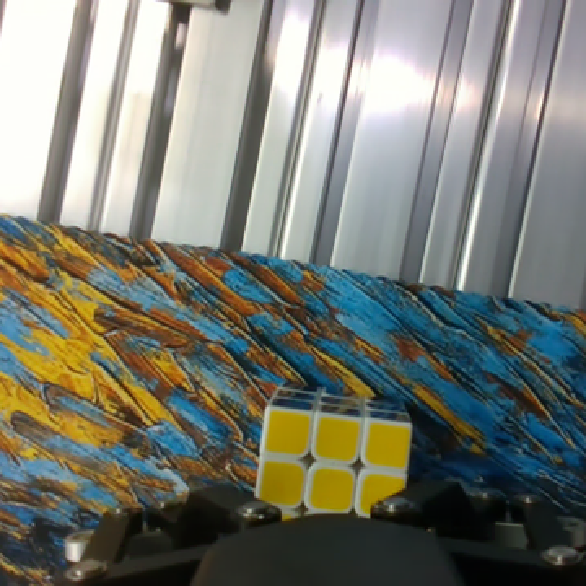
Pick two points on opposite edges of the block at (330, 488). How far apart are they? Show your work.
Real size ≈ 1.7 cm
Edge pixels: (306, 485), (353, 491)
Size in pixels = √((353 − 306)² + (491 − 485)²) = 47 px
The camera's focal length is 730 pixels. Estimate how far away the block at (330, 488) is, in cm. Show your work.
Distance from the camera = focal length × real size ÷ size in pixels = 730 × 1.7 ÷ 47 = 26.4 cm
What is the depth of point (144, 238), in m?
0.324
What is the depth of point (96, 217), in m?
0.324
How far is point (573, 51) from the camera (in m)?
0.323
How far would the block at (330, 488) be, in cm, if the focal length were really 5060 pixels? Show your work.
Distance from the camera = focal length × real size ÷ size in pixels = 5060 × 1.7 ÷ 47 = 183.0 cm
